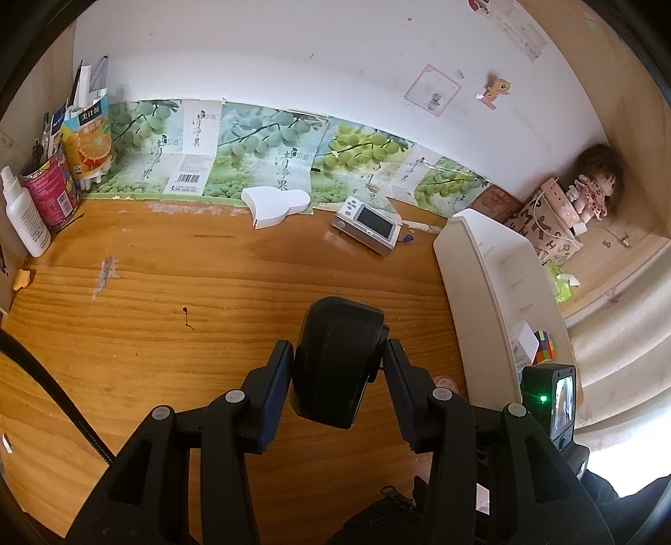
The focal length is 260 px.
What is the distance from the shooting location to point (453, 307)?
1.115ft

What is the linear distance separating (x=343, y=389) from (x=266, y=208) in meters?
0.251

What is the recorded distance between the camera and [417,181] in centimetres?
45.5

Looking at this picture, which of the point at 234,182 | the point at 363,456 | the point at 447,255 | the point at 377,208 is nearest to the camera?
the point at 363,456

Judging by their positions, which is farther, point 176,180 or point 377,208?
point 377,208

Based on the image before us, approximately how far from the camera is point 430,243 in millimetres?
418

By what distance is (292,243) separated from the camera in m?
0.310

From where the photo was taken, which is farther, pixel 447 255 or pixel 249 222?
pixel 447 255

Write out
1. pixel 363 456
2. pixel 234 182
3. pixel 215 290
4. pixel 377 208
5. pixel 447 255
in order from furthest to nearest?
pixel 377 208 > pixel 447 255 > pixel 234 182 > pixel 215 290 > pixel 363 456

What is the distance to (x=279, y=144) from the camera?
13.83 inches

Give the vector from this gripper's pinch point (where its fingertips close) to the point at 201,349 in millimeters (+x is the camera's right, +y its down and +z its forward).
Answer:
(-125, 30, 80)

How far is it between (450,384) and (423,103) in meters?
0.403

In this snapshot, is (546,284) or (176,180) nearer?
(176,180)

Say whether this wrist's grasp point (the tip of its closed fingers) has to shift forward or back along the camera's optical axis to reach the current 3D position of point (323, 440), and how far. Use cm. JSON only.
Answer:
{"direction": "forward", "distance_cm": 7.7}

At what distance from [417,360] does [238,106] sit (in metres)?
0.410

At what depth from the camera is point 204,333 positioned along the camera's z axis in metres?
0.219

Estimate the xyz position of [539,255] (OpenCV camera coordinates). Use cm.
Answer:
(49.8, -6.0, 48.4)

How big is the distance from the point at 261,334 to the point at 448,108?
16.49 inches

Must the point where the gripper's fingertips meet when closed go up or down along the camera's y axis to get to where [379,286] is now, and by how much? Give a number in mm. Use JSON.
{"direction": "up", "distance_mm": 27}

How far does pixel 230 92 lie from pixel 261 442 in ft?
1.243

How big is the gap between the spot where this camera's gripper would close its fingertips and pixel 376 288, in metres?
0.201

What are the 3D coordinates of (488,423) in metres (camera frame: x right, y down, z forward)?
(0.051, 0.048, 0.065)

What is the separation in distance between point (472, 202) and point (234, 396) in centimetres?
60.0

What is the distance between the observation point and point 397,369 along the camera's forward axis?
9.6 cm

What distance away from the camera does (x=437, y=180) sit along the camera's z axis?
0.455 m

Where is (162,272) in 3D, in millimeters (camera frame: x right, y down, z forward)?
(-184, -8, 230)

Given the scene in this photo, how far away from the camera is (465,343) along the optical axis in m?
0.307
